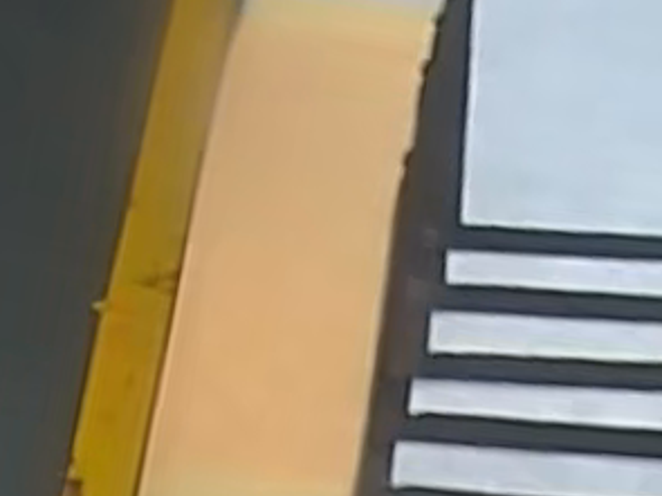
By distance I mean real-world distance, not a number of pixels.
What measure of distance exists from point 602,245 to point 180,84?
1.087 metres

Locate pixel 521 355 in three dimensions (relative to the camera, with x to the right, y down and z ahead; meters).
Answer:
(0.052, 0.029, 0.371)

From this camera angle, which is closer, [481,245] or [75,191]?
[481,245]

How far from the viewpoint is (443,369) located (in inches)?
14.64

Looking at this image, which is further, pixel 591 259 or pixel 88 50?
pixel 88 50

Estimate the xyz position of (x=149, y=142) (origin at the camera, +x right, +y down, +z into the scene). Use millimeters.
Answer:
(-176, -102, 1383)

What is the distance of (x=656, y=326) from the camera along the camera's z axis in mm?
373

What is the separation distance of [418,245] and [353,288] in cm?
2.2

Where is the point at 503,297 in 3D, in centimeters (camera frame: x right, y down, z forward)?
(4.8, 1.4, 38.2)

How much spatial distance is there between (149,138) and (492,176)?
1.008 m

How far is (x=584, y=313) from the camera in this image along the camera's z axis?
378mm

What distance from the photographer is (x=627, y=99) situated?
1.380 ft

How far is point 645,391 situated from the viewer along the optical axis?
0.363m

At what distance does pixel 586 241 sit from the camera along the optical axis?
0.391m

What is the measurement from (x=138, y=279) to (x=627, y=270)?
0.969 meters

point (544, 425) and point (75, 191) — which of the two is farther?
point (75, 191)

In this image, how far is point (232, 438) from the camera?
365mm

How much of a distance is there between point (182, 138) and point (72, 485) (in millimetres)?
367

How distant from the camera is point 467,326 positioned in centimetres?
37.8

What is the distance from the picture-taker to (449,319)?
14.95 inches

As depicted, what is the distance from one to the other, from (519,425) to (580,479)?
0.86 inches
